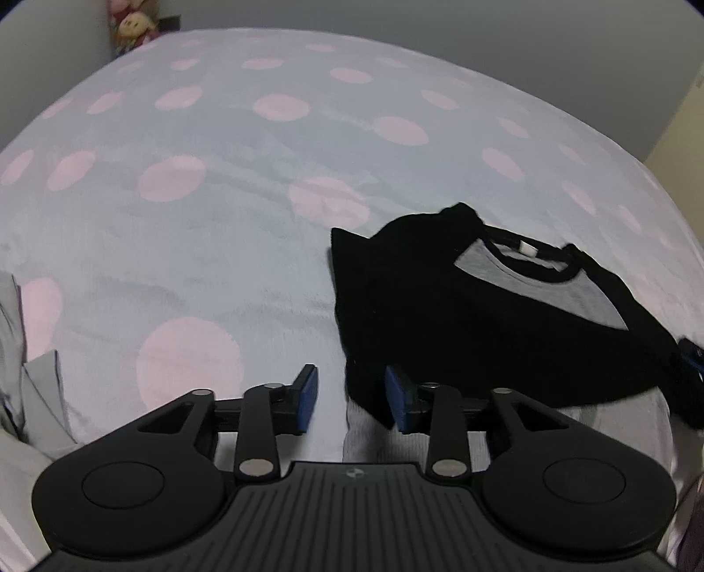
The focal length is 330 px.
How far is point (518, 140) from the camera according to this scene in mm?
438

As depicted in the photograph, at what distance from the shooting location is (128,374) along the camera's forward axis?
6.55 inches

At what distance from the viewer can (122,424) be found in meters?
0.15

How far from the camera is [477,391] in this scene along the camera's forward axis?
0.644 feet

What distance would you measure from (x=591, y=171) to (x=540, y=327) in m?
0.47

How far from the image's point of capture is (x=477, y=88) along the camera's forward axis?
545 mm

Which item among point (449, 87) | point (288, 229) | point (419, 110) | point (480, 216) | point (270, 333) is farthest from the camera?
point (449, 87)

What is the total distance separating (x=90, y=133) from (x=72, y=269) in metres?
0.23

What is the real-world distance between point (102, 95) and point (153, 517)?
592mm

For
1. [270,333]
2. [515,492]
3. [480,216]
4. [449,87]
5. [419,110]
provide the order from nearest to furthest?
[515,492], [270,333], [480,216], [419,110], [449,87]

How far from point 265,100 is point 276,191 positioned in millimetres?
187

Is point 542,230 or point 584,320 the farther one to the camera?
point 542,230

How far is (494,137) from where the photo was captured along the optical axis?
1.371ft

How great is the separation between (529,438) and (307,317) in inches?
6.42

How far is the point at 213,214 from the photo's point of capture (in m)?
0.24

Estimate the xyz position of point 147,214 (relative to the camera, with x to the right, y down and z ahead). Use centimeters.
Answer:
(-16.7, -7.1, 22.9)

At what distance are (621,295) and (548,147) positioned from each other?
323 mm

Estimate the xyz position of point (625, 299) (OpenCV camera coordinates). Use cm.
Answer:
(30.9, -0.2, 27.9)

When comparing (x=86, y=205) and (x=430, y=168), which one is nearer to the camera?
(x=86, y=205)

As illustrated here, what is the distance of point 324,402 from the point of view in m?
0.19

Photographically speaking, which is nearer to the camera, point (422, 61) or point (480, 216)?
point (480, 216)

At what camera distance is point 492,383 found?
20.3 centimetres

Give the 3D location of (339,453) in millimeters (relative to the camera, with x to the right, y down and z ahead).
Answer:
(-6, 85, 173)
